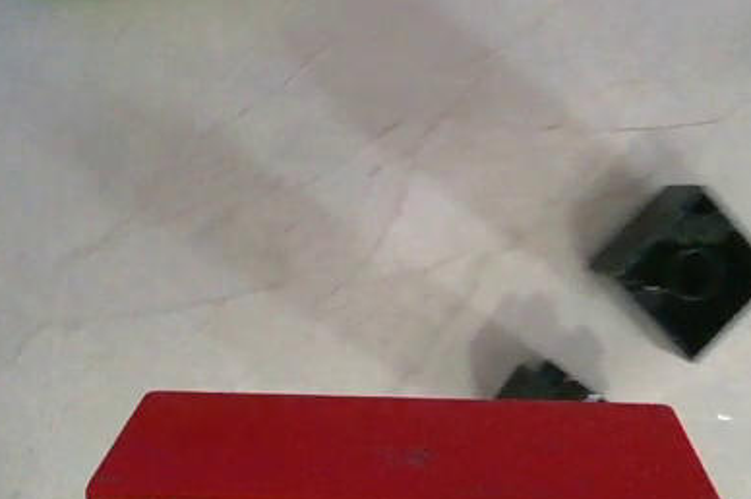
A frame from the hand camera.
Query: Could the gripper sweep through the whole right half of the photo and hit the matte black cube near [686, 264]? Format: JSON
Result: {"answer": "yes"}
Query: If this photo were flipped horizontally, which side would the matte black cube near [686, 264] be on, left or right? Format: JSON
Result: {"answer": "left"}
